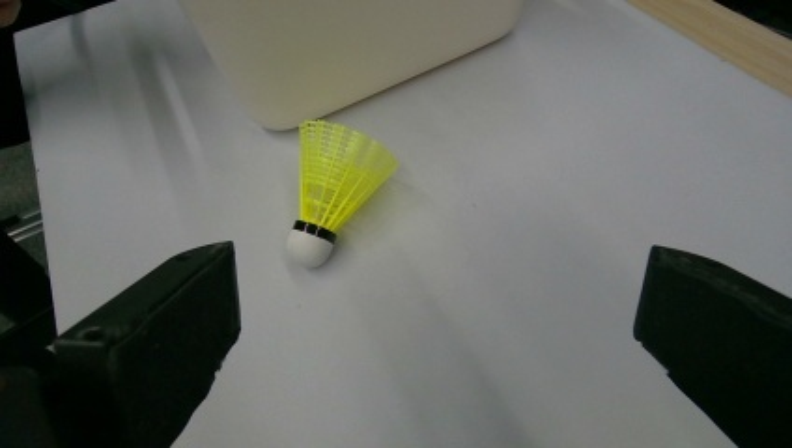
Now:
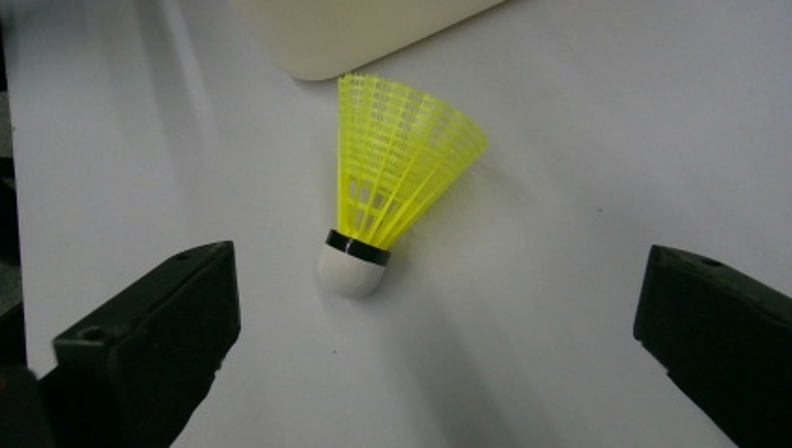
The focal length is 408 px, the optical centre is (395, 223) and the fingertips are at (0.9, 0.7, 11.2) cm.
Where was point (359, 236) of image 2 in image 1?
[315, 221]
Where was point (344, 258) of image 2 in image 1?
[304, 236]
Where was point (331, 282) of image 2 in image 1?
[295, 253]
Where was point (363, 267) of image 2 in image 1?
[318, 242]
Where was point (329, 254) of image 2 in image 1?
[294, 235]
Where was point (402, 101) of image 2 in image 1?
[340, 135]
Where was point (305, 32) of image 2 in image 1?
[275, 96]
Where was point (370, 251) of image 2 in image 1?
[323, 231]
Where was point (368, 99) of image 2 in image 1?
[319, 135]
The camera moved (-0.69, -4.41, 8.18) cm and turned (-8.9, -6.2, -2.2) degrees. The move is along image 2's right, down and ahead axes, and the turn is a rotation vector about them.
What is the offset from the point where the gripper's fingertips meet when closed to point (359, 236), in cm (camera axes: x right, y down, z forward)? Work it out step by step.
Same point in image 1: (315, 221)
Lens distortion: small
Without the rotation = (315, 221) rotated by (8.9, 6.2, 2.2) degrees = (361, 155)
Parallax in y = 155 - 236 = -81 px
Pixels from centre = 155 - 223 = -68 px
Depth = (focal length · move down - pixels from centre · move ahead) / parallax = (408 · (-4.41) - (-68) · 8.18) / (-81) = (-1799.28 - (-556.24)) / (-81) = -1243.04 / (-81) = 15.3 cm
Right of the camera = (x - centre x) · depth / focal length = (359 - 395) · 15.3 / 408 = -1.4 cm
Down from the camera = (y - centre y) · depth / focal length = (236 - 223) · 15.3 / 408 = 0.5 cm
Offset = (right, down, depth) - fingertips = (-1.4, 0.5, 15.3) - (0.9, 0.7, 11.2) = (-2.3, -0.2, 4.1) cm
If I closed now, would that point be between the fingertips? no
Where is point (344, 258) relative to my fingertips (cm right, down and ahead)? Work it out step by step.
Same point in image 1: (304, 236)
Lens distortion: small
Without the rotation = (304, 236) rotated by (8.9, 6.2, 2.2) degrees = (350, 170)
Parallax in y = 170 - 258 = -88 px
Pixels from centre = 170 - 223 = -53 px
Depth = (focal length · move down - pixels from centre · move ahead) / parallax = (408 · (-4.41) - (-53) · 8.18) / (-88) = (-1799.28 - (-433.54)) / (-88) = -1365.74 / (-88) = 15.5 cm
Right of the camera = (x - centre x) · depth / focal length = (344 - 395) · 15.5 / 408 = -1.9 cm
Down from the camera = (y - centre y) · depth / focal length = (258 - 223) · 15.5 / 408 = 1.3 cm
Offset = (right, down, depth) - fingertips = (-1.9, 1.3, 15.5) - (0.9, 0.7, 11.2) = (-2.8, 0.6, 4.3) cm
If I closed now, would that point be between the fingertips? no
